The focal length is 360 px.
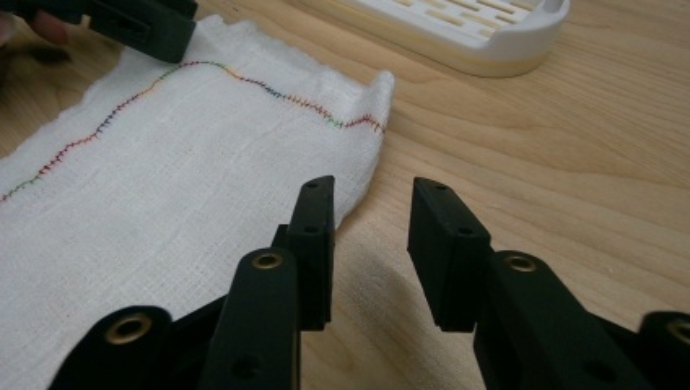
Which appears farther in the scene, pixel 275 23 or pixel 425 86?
pixel 275 23

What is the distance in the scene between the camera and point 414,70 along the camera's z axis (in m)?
0.181

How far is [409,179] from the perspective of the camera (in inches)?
5.64

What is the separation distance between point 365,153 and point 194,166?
72 mm

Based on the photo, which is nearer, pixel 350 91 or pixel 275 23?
pixel 350 91

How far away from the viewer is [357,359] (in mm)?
106

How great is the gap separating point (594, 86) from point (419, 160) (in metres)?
0.102

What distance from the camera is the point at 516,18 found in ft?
0.609

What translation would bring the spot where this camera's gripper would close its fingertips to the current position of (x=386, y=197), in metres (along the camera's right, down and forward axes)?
(0.008, -0.005, 0.026)

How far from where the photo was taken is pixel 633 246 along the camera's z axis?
0.407 feet

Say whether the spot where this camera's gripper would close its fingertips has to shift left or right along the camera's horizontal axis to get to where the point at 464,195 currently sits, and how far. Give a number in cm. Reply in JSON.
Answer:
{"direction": "right", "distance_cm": 3.8}

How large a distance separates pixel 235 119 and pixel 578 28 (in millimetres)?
197

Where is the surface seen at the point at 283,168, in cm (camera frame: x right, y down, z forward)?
(-2.5, -1.1, 14.5)

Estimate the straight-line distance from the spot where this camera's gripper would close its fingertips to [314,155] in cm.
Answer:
4.8

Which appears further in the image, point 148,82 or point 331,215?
point 148,82

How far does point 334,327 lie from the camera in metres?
0.112

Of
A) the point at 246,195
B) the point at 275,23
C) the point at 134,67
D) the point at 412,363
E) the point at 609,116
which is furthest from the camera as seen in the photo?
the point at 275,23

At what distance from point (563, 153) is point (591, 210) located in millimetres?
28

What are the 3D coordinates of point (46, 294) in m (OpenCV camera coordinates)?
(-0.099, 0.034, 0.117)

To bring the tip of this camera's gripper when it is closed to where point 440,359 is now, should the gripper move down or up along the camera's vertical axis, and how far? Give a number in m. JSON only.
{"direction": "down", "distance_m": 0.043}

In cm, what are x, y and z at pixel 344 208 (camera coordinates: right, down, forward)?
(0.0, 0.5, 13.3)

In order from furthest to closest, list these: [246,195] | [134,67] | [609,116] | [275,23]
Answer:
[275,23] > [134,67] > [609,116] > [246,195]

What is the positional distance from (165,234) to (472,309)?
10.8 centimetres

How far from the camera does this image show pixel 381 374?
104 mm

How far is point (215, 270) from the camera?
0.113 metres

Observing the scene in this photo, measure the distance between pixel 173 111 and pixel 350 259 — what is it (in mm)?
112

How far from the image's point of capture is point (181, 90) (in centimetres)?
17.3
